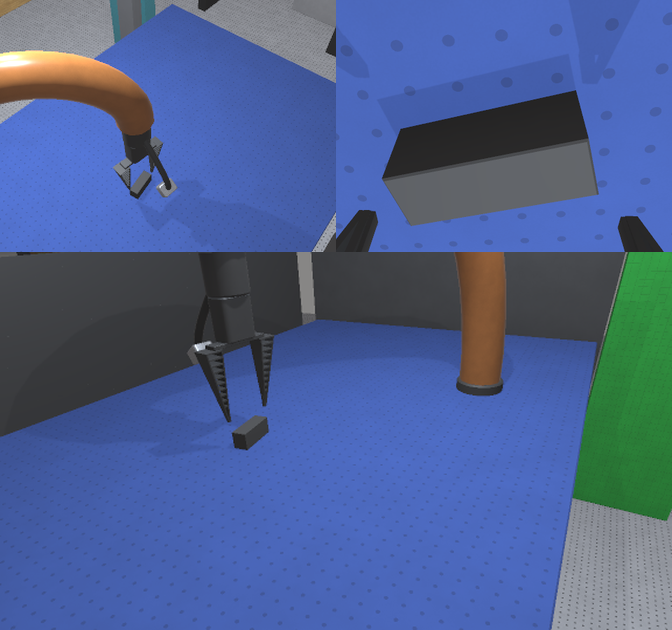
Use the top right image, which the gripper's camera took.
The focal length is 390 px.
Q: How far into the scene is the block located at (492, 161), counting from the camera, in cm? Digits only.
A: 12.1
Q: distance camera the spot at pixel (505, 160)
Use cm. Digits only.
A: 12.1
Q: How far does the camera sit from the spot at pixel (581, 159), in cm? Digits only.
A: 12.0
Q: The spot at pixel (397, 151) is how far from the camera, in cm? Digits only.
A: 13.8
